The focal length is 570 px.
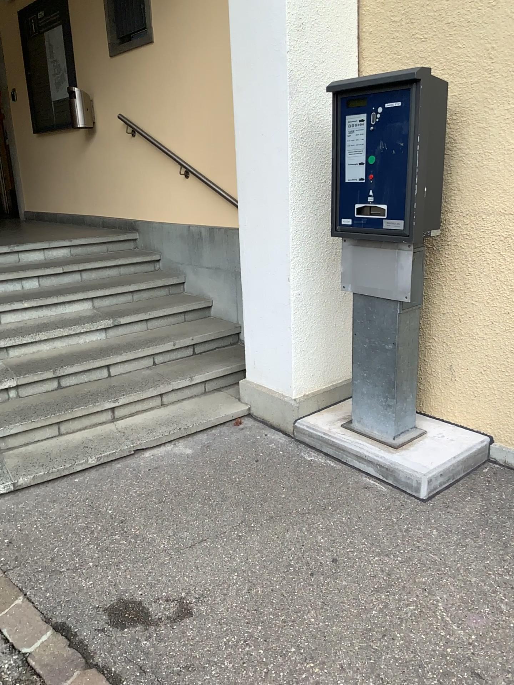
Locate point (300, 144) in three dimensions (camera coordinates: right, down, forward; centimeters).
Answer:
(22, -94, 279)

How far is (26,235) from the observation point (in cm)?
472

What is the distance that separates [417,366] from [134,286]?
2194mm

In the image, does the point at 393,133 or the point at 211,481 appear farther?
the point at 211,481

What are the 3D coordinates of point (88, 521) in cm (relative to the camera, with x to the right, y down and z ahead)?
(-72, 80, 243)

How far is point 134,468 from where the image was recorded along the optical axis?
2.83 m

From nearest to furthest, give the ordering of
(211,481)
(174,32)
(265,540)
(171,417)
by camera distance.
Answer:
(265,540)
(211,481)
(171,417)
(174,32)

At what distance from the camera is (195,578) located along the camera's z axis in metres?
2.10

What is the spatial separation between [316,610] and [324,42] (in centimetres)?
243

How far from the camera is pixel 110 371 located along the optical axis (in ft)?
11.3

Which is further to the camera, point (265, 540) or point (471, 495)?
point (471, 495)

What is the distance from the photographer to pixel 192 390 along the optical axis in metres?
3.46

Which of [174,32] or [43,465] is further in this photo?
[174,32]

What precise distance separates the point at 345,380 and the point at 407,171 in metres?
1.29

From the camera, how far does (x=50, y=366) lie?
3.39m

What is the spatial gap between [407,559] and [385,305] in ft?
3.57

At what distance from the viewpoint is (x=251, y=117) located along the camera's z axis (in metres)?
2.86

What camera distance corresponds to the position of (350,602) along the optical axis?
6.44ft

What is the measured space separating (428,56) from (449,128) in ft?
1.15

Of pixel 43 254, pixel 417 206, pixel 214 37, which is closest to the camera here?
pixel 417 206

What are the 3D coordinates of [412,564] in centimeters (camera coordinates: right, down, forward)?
(59, 86, 213)

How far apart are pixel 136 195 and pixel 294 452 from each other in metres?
2.74

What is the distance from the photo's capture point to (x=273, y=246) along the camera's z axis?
2951 millimetres
